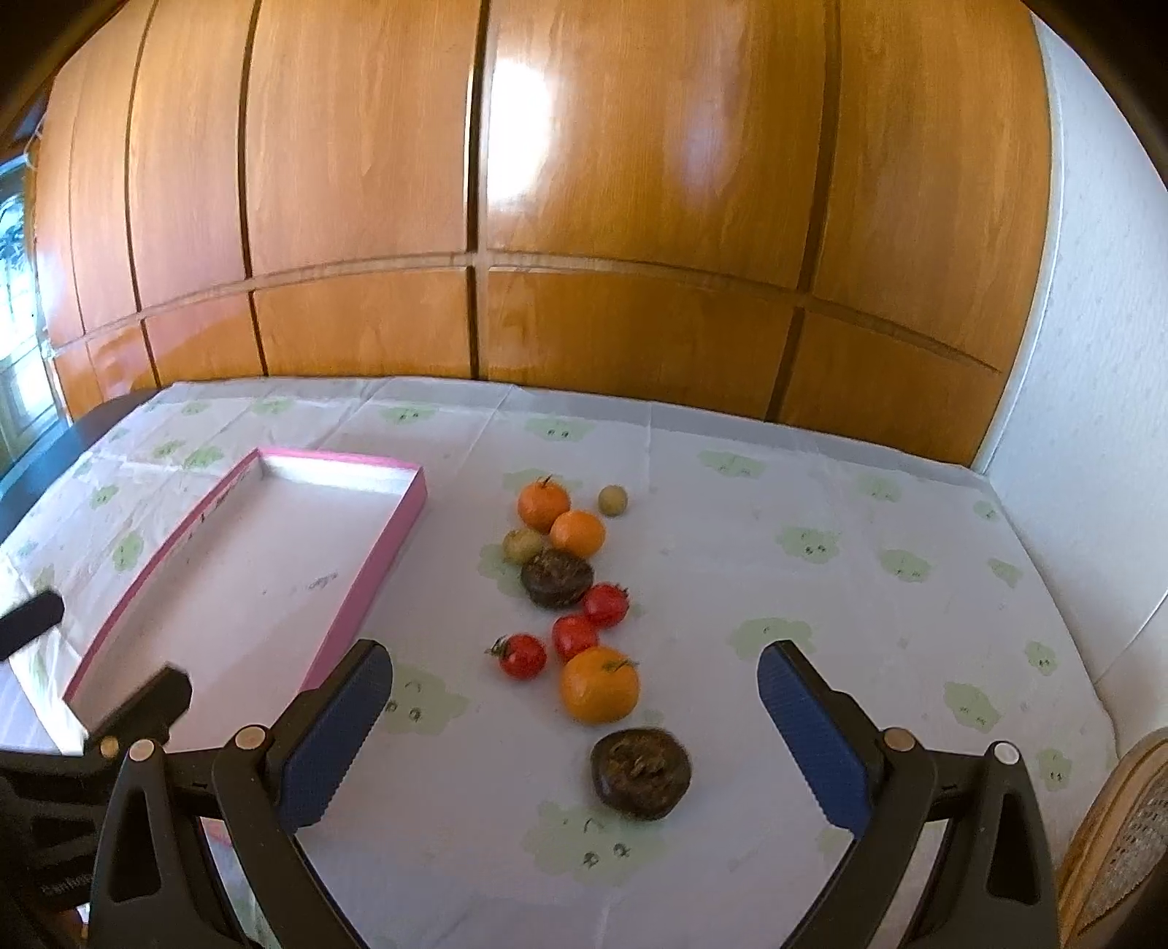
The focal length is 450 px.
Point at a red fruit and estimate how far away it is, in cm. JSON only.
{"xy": [606, 604], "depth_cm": 25.8}
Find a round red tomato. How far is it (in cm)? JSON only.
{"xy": [520, 654], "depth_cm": 22.6}
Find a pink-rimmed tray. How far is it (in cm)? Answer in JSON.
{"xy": [265, 581], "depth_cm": 26.0}
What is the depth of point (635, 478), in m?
0.389
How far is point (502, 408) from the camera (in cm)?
47.6
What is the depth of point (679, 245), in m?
0.405
